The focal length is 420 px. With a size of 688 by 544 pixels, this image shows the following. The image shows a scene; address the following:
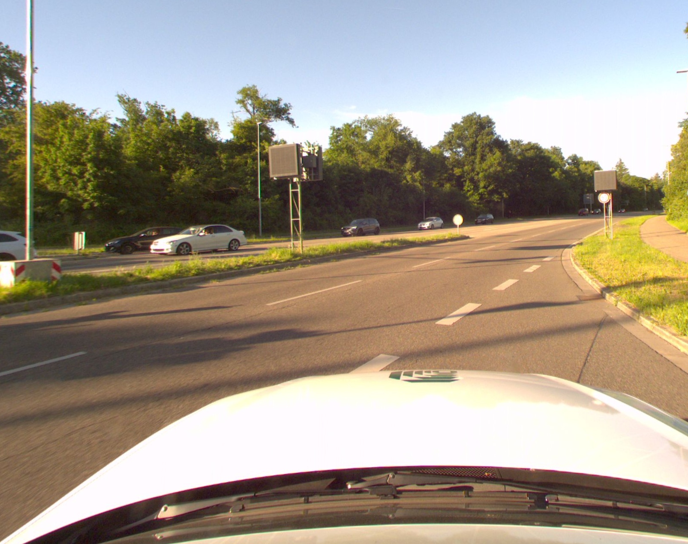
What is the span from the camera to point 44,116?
35541 millimetres

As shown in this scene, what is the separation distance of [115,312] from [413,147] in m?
56.6

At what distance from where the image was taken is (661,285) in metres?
7.18

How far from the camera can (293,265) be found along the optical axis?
44.3 ft

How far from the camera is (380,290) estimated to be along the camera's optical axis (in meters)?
8.68

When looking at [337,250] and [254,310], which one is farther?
[337,250]

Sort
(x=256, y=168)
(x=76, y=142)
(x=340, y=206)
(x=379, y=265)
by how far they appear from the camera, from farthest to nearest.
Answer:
1. (x=340, y=206)
2. (x=256, y=168)
3. (x=76, y=142)
4. (x=379, y=265)

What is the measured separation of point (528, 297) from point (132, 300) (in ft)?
24.6

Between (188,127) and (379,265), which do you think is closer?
(379,265)

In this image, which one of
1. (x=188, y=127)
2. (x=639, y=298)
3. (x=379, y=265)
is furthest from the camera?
(x=188, y=127)

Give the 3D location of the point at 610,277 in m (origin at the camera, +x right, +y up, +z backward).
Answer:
(5.94, -0.18, -8.52)

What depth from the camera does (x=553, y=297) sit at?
23.9ft

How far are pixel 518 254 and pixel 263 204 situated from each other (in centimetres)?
2925

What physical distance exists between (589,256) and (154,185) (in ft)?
114

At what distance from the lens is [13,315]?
26.8ft

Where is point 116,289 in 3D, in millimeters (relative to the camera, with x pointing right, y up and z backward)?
(-4472, -274, -9514)

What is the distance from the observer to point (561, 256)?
13651 millimetres

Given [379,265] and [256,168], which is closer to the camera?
[379,265]

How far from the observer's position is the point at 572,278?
365 inches

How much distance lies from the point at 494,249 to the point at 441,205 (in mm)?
50426

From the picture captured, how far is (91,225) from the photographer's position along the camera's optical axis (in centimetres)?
3343

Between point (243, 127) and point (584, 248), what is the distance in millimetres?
39565

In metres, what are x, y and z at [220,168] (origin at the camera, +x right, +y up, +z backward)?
(-13.33, 11.40, -48.02)
